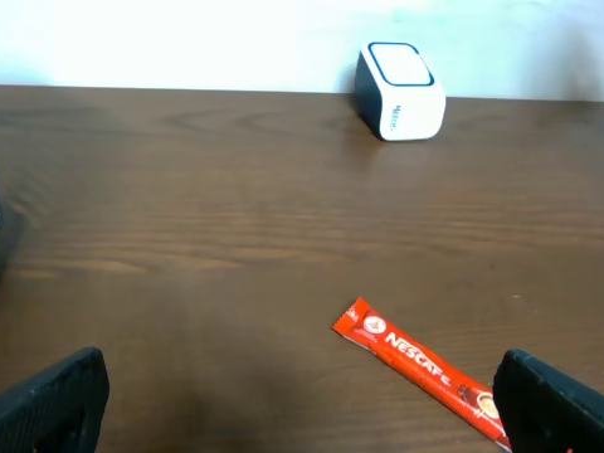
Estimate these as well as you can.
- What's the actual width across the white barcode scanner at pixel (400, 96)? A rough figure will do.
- 11 centimeters
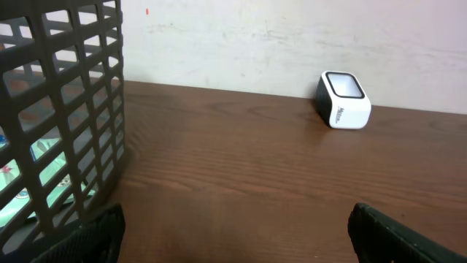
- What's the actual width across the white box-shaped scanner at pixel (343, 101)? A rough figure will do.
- 11 centimeters
